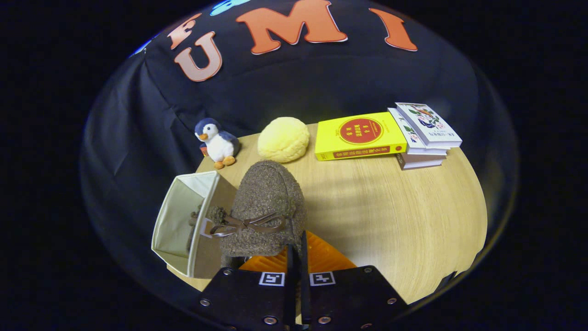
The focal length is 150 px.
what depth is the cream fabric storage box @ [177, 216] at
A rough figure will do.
Roughly 31 cm.
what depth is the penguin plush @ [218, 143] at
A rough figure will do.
Roughly 52 cm.
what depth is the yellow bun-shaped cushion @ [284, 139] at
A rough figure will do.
Roughly 42 cm.
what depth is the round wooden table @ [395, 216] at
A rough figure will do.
Roughly 28 cm.
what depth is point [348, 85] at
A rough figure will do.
Roughly 48 cm.
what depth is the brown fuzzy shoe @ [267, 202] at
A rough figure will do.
Roughly 14 cm.
